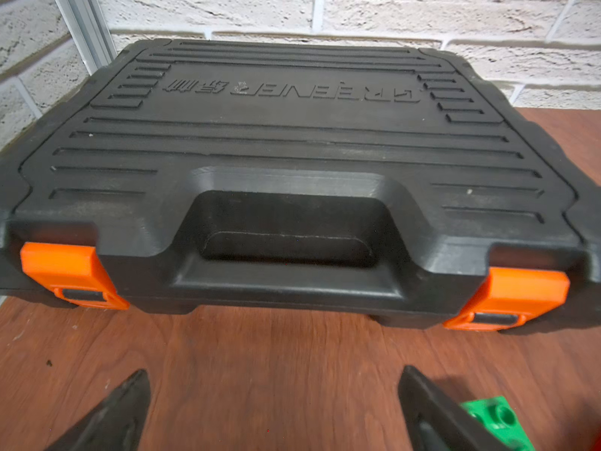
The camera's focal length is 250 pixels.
Is the orange latch at column 65, row 268 sitting left or right of the fingertips? Left.
Report the distance the orange latch at column 65, row 268 lies ahead of the fingertips along the gripper's heading. Around 3.6 centimetres.
In the gripper frame, how far must I translate up or down so I'm aligned with the orange latch at column 65, row 268? 2.1 centimetres up.
